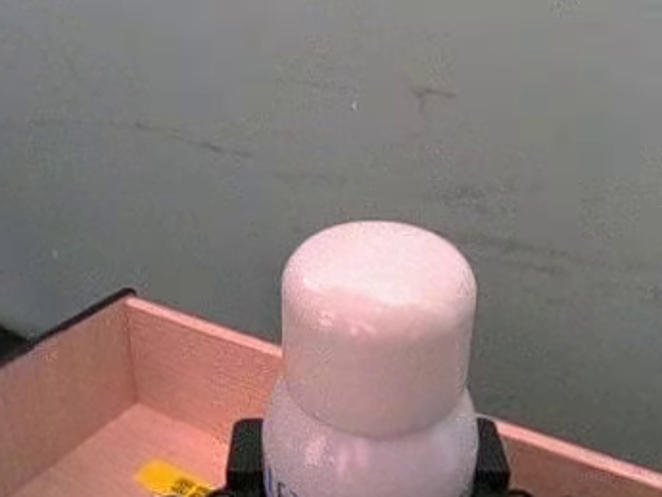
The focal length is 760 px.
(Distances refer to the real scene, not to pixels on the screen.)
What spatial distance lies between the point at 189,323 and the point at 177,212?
12.4 cm

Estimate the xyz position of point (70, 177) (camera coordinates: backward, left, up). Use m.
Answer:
(-0.461, 0.160, 0.044)

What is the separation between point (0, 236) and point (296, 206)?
277 mm

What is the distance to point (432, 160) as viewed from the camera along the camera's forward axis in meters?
0.313

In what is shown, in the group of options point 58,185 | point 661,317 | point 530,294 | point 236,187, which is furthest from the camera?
point 58,185

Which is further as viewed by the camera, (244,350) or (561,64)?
(244,350)

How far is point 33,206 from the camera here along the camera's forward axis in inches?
19.56

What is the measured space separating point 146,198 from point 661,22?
284mm

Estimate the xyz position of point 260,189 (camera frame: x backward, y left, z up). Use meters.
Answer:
(-0.374, 0.035, 0.030)

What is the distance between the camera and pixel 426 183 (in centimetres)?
32.0

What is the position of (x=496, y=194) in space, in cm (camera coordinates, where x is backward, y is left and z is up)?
(-30.4, -6.6, 2.2)

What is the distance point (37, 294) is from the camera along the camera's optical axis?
53.6cm

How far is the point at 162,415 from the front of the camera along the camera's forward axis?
0.339 m

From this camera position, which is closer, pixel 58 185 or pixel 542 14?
pixel 542 14

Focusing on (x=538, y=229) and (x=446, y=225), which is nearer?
(x=538, y=229)

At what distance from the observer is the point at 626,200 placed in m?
0.275

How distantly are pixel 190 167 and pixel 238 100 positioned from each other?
0.055 metres

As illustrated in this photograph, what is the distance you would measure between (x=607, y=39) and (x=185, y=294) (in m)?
0.275

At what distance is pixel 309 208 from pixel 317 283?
9.43 inches

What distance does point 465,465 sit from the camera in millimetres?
139

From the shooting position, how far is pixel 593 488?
0.765 feet

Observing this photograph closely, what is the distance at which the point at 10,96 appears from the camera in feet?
1.526

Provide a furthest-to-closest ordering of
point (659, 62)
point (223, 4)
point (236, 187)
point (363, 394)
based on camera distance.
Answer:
point (236, 187) → point (223, 4) → point (659, 62) → point (363, 394)
